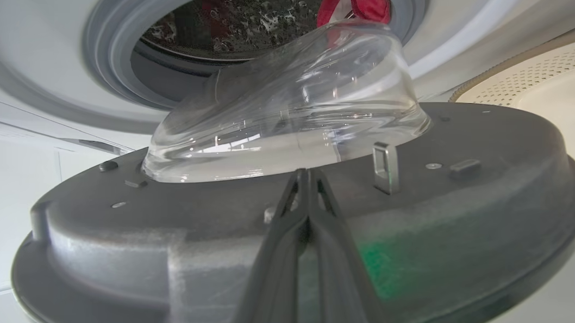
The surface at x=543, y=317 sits 17 inches from the camera.
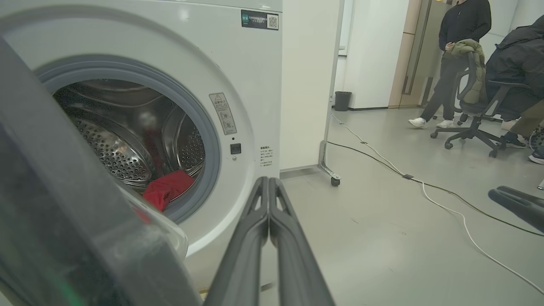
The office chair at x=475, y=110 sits 71 inches from the camera.
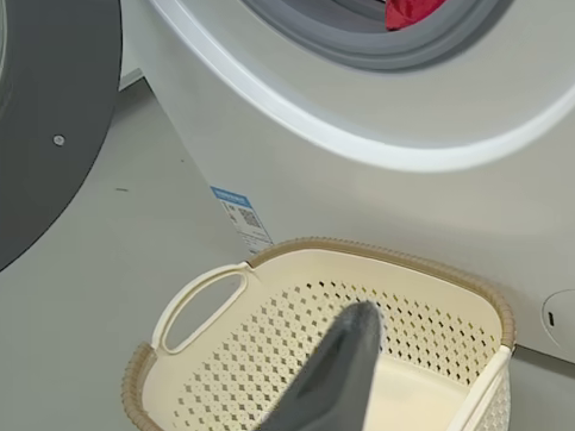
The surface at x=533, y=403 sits 20 inches from the camera.
